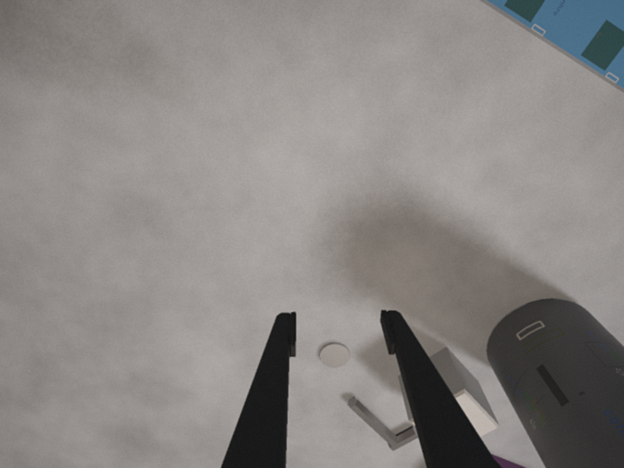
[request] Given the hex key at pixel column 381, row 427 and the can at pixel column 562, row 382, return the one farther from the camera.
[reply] The hex key, I'd say.
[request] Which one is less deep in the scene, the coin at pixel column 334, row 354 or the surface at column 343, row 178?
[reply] I'd say the surface at column 343, row 178.
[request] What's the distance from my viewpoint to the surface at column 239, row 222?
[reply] Looks like 22.8 centimetres.
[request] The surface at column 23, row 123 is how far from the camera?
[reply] 20.7 centimetres from the camera.
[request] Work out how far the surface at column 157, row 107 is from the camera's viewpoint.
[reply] I'd say 20.3 centimetres.
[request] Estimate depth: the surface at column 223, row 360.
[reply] Close to 26.9 centimetres.
